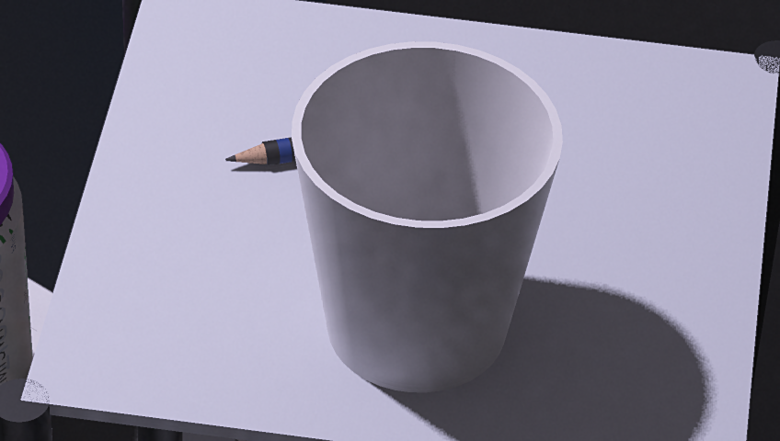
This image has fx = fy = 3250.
From the camera, how far is the spot at (38, 274)? -> 265.6 centimetres
From the camera, how far is the cup at pixel (423, 165)? -> 108.3 centimetres
From the camera, how far is the spot at (169, 256)? -> 111.0 centimetres
From the camera, how far is the spot at (429, 140)? -> 107.7 centimetres
From the camera, how far is the spot at (108, 331)? -> 108.5 centimetres
